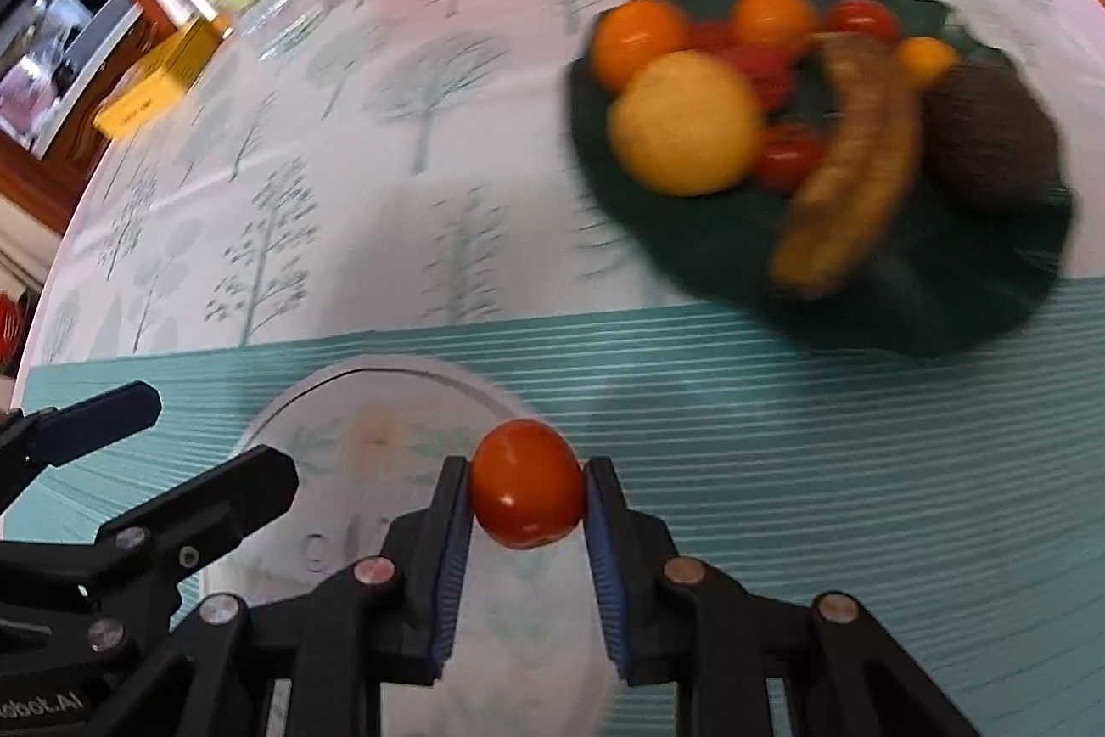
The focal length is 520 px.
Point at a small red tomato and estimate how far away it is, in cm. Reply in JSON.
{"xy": [526, 489], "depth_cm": 10.6}
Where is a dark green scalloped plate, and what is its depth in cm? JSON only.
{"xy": [950, 278], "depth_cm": 14.0}
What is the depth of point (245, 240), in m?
0.28
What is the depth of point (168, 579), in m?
0.07
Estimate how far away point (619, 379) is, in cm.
18.2
